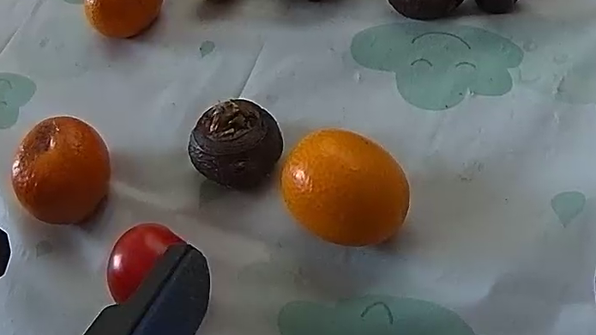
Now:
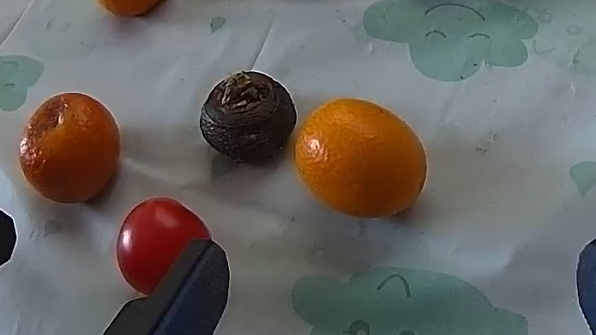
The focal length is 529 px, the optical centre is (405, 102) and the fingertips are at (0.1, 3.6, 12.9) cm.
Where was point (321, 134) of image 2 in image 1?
[307, 165]
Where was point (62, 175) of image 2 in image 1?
[53, 197]
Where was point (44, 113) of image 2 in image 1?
[36, 136]
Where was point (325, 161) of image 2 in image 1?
[310, 191]
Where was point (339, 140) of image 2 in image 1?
[324, 171]
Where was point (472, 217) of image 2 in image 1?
[455, 246]
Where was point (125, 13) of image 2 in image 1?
[117, 35]
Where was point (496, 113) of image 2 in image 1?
[481, 143]
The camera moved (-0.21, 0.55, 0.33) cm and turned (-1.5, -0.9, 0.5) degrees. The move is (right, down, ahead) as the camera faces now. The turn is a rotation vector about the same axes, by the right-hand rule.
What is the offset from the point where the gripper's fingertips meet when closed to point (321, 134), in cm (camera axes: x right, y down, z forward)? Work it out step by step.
In image 1: (307, 165)
Lens distortion: small
Corrected for the turn = (307, 165) rotated by (1.5, 0.9, -0.5) degrees = (316, 152)
Parallax in y = 152 - 134 = 18 px
Pixels from centre = 152 - 102 = 50 px
Depth = (focal length * move down - pixels from centre * move ahead) / parallax = (529 * 0.55 - 50 * 0.33) / 18 = (290.95 - 16.5) / 18 = 274.45 / 18 = 15.2 cm
Right of the camera = (x - centre x) * depth / focal length = (321 - 405) * 15.2 / 529 = -2.4 cm
Down from the camera = (y - centre y) * depth / focal length = (134 - 102) * 15.2 / 529 = 0.9 cm
Offset = (right, down, depth) - fingertips = (-2.4, 0.9, 15.2) - (0.1, 3.6, 12.9) = (-2.5, -2.7, 2.3) cm
Would the fingertips close on that exact spot? no
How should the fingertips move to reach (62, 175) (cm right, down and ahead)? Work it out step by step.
In image 1: (53, 197)
Lens distortion: too large to triangulate
Depth: about 15.7 cm
Right of the camera: about -12.1 cm
Down from the camera: about 2.6 cm
Offset = (right, down, depth) - fingertips = (-12.1, 2.6, 15.7) - (0.1, 3.6, 12.9) = (-12.2, -1.0, 2.8) cm
Would the fingertips close on that exact spot? no
